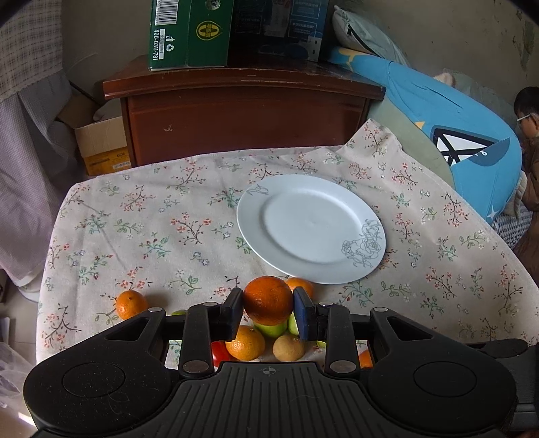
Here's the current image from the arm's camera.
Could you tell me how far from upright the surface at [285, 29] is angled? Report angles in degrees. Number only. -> 0
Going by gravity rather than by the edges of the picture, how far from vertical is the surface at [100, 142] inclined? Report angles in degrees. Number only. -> 8
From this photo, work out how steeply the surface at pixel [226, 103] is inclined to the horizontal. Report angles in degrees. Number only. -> 87
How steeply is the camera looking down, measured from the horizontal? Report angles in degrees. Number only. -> 44
